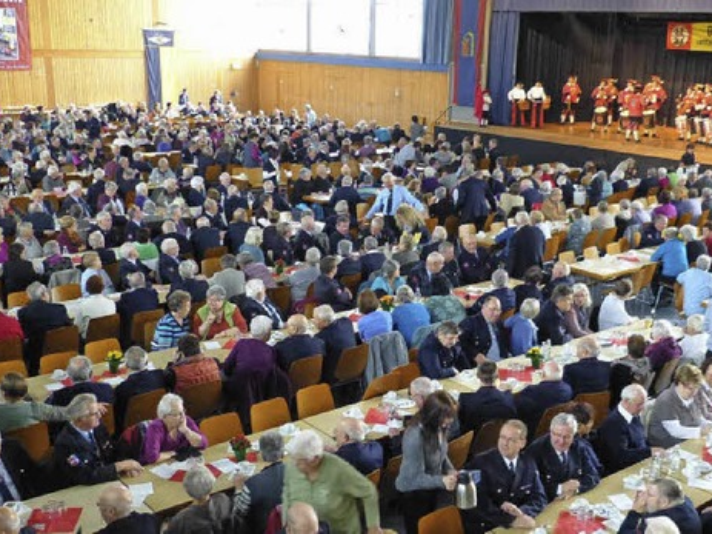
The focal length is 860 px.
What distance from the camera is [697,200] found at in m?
14.5

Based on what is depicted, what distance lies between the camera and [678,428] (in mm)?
6665

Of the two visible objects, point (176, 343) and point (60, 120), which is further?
point (60, 120)

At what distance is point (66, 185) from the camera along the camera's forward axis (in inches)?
653

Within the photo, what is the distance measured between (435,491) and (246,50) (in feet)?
106

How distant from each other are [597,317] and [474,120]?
1808 cm

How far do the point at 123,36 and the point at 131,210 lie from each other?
72.6ft

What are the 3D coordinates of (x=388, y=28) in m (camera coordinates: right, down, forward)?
(1.17, -8.61, 31.03)

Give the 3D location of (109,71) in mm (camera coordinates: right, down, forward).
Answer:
(-9186, -7299, 32467)

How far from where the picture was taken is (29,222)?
12602 mm

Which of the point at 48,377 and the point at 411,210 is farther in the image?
the point at 411,210

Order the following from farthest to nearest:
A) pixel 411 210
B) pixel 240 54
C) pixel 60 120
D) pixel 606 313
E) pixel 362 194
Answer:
1. pixel 240 54
2. pixel 60 120
3. pixel 362 194
4. pixel 411 210
5. pixel 606 313

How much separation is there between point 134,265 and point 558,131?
1757 cm

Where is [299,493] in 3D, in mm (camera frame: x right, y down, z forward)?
(-335, 1337, 5097)

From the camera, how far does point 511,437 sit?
5527 millimetres

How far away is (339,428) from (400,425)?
0.69 metres

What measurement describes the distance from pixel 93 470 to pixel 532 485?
2.92 metres

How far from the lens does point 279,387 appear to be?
25.5ft

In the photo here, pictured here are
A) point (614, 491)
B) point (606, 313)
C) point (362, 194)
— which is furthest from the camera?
point (362, 194)

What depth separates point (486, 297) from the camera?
873 centimetres

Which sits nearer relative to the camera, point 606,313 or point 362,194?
point 606,313

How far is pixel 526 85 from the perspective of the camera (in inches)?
1031

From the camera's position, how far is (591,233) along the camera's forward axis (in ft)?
42.0
